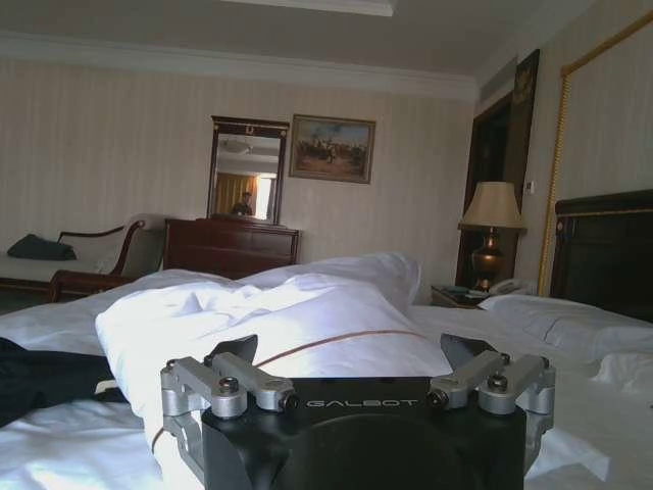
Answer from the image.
1. Which of the two, the spot at pixel <153, 201> or the clothes located at <40, 373>, is further from the camera?
1. the clothes located at <40, 373>
2. the spot at pixel <153, 201>
2
2. Based on this photo, what's the distance between the clothes located at <40, 373> and the spot at pixel <186, 69>?
1. 6.53 m
2. 3.72 m
3. 11.46 m
2
3. Depth of the spot at pixel <138, 72> from the viewer?
1. 1.39 m
2. 3.68 m
3. 2.26 m
2
4. Does the spot at pixel <134, 235> appear deeper in the image than the spot at pixel <186, 69>?
1. Yes
2. No
2
